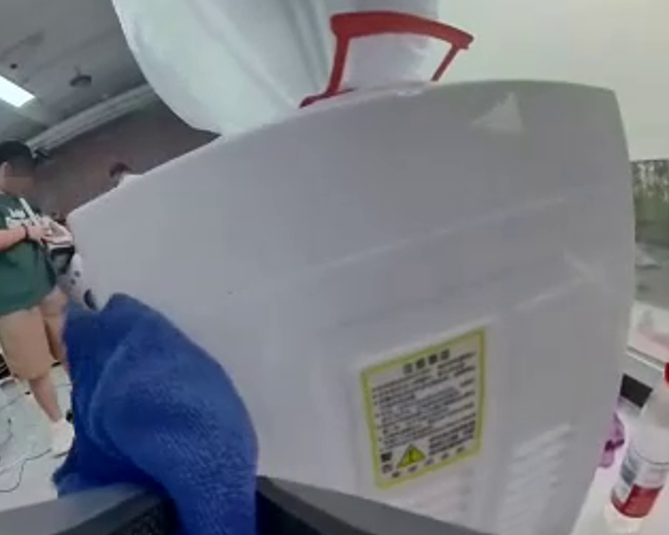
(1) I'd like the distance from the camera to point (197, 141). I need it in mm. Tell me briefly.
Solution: Somewhere near 3300 millimeters.
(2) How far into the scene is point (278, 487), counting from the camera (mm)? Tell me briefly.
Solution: It's roughly 84 millimeters from the lens.
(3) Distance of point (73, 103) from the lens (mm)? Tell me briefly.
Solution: Around 2773 millimeters.
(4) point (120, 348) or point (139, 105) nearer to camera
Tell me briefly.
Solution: Closer: point (120, 348)
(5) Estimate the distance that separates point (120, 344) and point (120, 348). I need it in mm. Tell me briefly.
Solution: Best guess: 2 millimeters.
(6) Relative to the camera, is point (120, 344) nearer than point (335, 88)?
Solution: yep
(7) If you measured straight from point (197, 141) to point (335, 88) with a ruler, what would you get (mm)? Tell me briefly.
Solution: roughly 3686 millimeters
